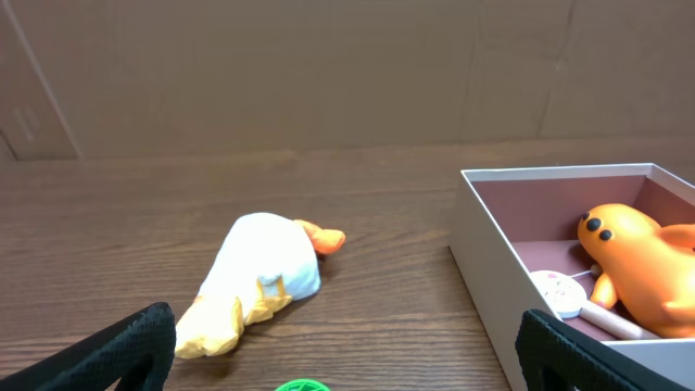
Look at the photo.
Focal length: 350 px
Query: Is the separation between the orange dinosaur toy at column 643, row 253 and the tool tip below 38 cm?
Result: Yes.
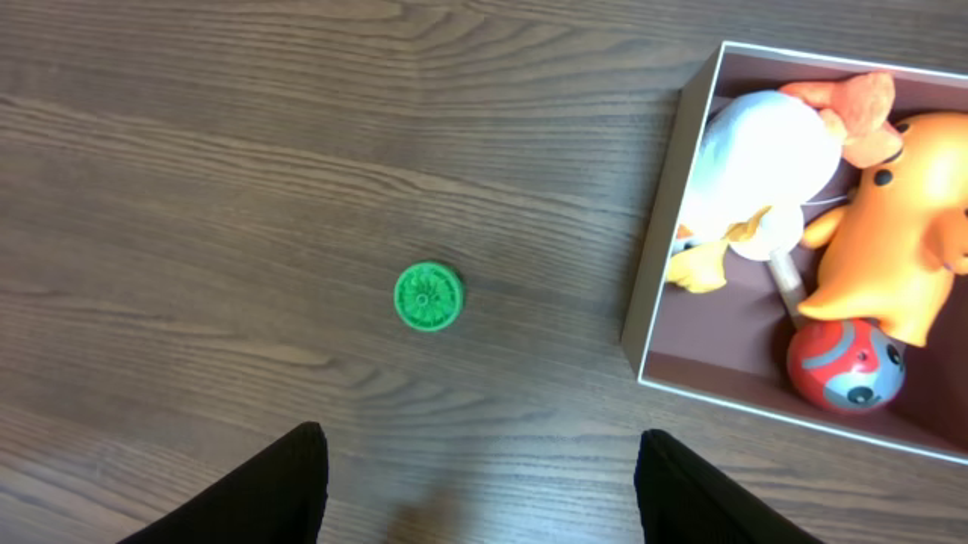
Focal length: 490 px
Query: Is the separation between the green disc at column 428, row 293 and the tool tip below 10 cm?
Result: No.
